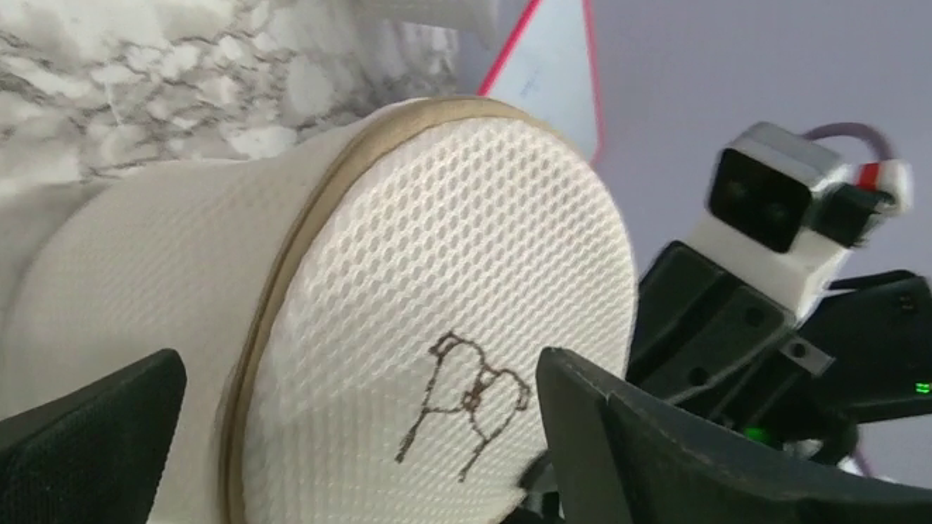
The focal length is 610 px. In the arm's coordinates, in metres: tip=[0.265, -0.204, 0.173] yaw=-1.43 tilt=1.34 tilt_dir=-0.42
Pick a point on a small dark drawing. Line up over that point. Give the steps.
Small dark drawing: pixel (455, 352)
Where the gripper would land: (358, 359)
Gap right in the image ≈ 0.024 m
Gap up in the image ≈ 0.002 m
Image right, in the arm's axes = (cos(yaw), sin(yaw)) = (cos(-1.43), sin(-1.43)) = (0.140, -0.990)
Image up, in the arm's axes = (-sin(yaw), cos(yaw)) = (0.990, 0.140)
Move = gap right × image right + gap up × image up = 0.024 × (0.140, -0.990) + 0.002 × (0.990, 0.140) = (0.005, -0.023) m
Goal = tip + move = (0.265, -0.204) + (0.005, -0.023) = (0.270, -0.227) m
Length of the move = √(0.005² + (-0.023)²) = 0.024 m
Lined up before the move (within 0.02 m)? 0.024 ≥ 0.02, so no
